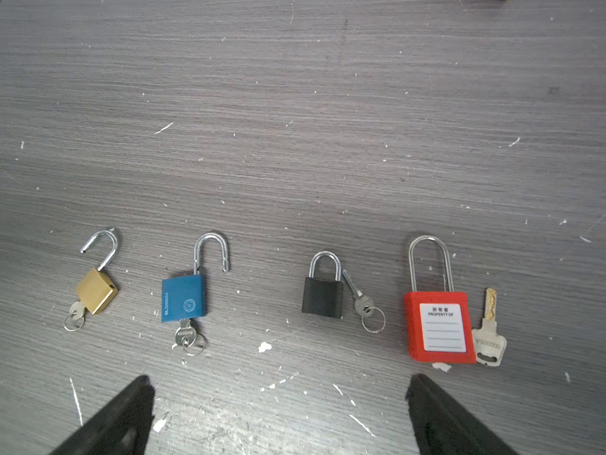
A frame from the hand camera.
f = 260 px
**Counting everything to the gripper's left as seen by the camera, is the blue padlock located at (183, 291) one of the things counted? Format: JSON**
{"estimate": "yes"}

**Which direction, left or right from the camera's perspective, does the red padlock located at (439, 325) travel if someone pushes it directly toward the blue padlock located at (183, 291)? Format: JSON**
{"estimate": "left"}

